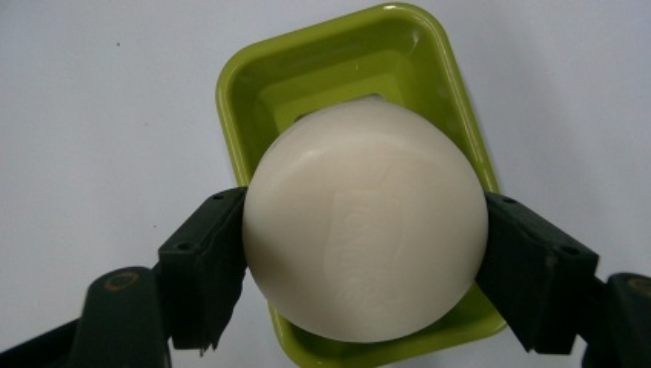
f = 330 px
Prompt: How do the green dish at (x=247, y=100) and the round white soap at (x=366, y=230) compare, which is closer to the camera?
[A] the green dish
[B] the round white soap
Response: B

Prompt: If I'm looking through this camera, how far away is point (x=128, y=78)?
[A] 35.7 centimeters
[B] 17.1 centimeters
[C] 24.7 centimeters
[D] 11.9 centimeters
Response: B

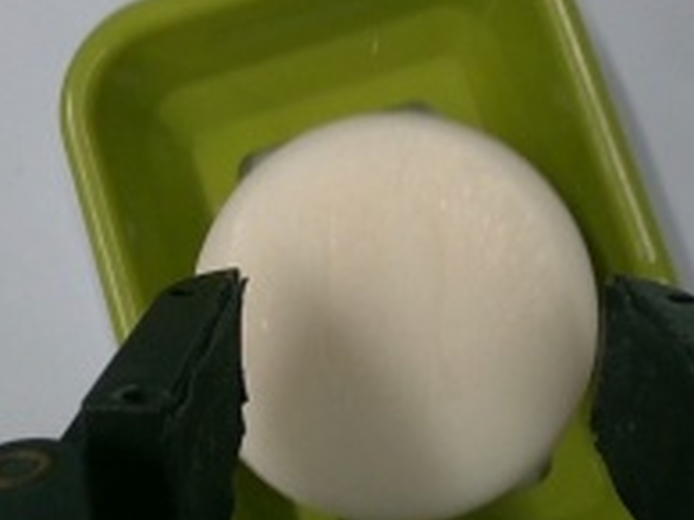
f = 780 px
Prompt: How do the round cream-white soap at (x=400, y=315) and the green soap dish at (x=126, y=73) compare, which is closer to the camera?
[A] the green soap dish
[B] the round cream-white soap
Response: B

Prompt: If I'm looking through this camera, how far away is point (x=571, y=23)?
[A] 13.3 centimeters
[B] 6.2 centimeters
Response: A

